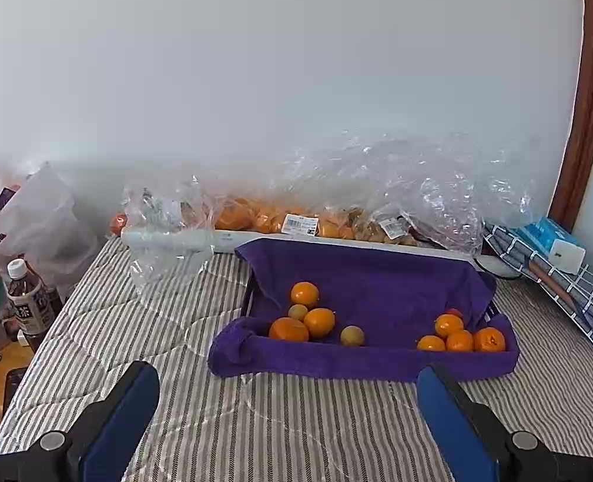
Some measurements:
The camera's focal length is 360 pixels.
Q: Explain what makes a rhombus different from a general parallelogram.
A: A rhombus has four sides of equal length, while a general parallelogram only needs its opposite sides to be equal.
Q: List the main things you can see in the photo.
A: Orange fruits, brown round items, purple cloth, clear plastic bags, bottle, striped cover
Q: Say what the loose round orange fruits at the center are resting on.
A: A purple cloth
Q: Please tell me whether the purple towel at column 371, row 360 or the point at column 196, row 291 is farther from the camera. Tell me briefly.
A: the point at column 196, row 291
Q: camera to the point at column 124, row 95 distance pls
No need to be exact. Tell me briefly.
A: Roughly 57 cm from the viewpoint.
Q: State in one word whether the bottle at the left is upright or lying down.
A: Upright
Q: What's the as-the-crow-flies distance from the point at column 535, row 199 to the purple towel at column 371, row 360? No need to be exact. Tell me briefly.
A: 66 cm
